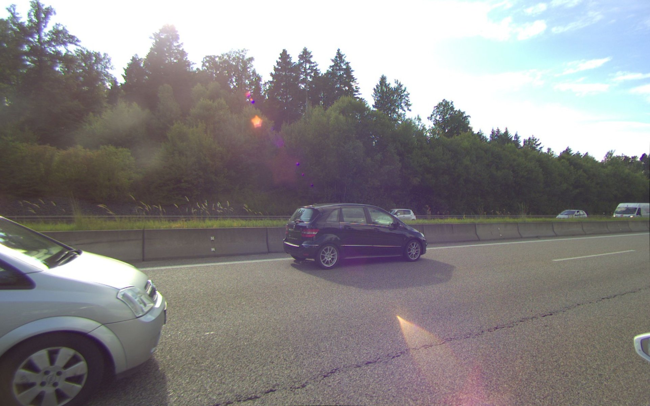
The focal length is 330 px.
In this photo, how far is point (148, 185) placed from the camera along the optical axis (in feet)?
97.0

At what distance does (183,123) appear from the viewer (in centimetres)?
3349

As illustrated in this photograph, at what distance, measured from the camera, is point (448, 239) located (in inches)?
579

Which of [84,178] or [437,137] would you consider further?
[437,137]

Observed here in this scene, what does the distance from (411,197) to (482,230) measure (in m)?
29.8

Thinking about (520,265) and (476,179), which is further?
(476,179)

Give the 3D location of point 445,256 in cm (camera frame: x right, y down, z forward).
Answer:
(352, 146, 993)

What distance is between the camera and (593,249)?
39.7 ft

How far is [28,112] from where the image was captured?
48095mm

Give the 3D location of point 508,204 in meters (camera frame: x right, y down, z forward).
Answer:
(29.42, -0.12, 54.07)

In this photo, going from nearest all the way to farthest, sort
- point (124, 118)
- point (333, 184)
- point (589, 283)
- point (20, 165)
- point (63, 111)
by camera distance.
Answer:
point (589, 283), point (20, 165), point (333, 184), point (124, 118), point (63, 111)

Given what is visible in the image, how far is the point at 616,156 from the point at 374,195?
71838 mm

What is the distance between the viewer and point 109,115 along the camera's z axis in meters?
44.5

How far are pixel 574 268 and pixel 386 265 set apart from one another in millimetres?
4654

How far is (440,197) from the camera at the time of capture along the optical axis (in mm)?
45101

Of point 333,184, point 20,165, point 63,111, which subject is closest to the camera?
point 20,165

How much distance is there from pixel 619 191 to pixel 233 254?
96.3 meters

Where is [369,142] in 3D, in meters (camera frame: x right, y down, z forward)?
(5.19, -7.34, 40.70)

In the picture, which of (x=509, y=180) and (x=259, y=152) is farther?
(x=509, y=180)

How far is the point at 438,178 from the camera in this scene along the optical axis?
43.3m

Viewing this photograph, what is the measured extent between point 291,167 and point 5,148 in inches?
924

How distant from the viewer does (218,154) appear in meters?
33.7

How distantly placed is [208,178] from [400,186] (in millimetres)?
23250
